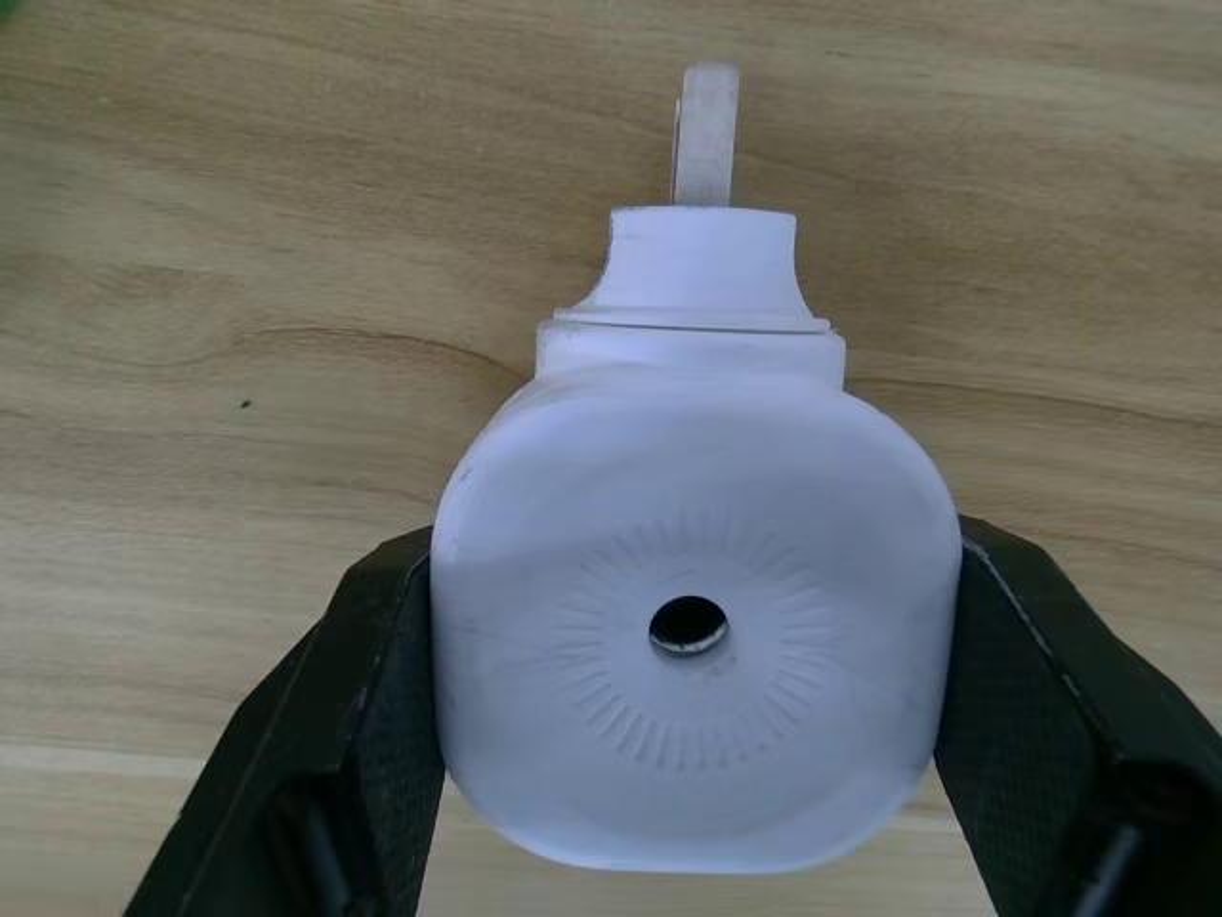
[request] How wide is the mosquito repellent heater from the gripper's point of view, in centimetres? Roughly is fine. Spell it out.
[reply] Five centimetres
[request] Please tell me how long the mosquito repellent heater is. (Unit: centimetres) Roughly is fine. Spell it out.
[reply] Nine centimetres
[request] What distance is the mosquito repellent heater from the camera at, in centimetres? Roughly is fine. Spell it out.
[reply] Eight centimetres
